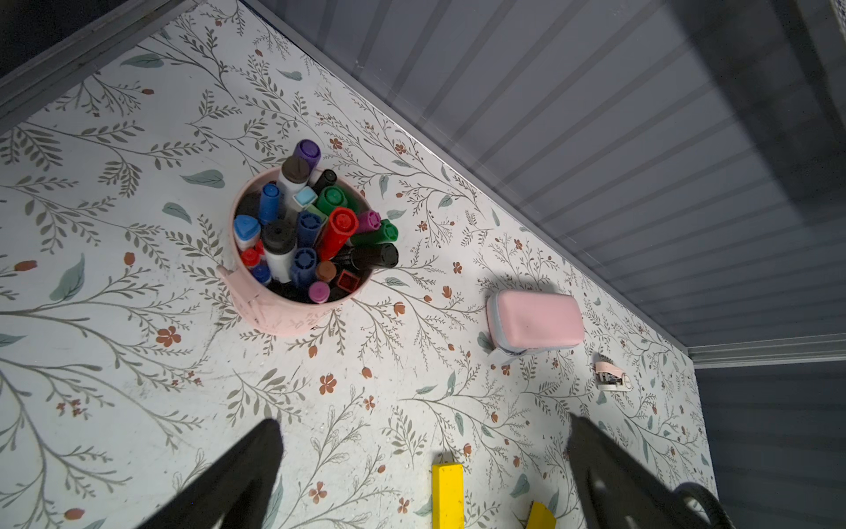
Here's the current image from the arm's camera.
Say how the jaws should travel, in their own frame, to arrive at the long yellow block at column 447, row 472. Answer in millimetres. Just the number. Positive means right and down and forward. [25, 214, 111]
